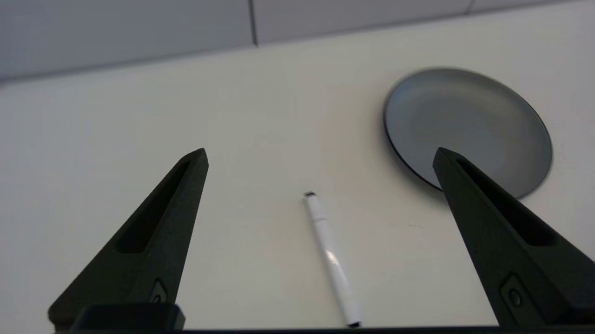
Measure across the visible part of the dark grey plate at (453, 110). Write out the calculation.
Real span ≈ 22.7 cm
Edges: (384, 122), (550, 140)
Span in pixels = sqrt((550 - 384)^2 + (140 - 122)^2) = 167 px
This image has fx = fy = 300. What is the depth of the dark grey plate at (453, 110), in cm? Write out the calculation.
Depth = focal length * real span / span in pixels = 300 * 22.7 / 167 = 40.8 cm
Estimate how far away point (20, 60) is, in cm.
43.8
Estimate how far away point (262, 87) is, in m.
0.469
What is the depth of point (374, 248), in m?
0.348
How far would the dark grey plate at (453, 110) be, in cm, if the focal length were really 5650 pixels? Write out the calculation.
Depth = focal length * real span / span in pixels = 5650 * 22.7 / 167 = 768.0 cm
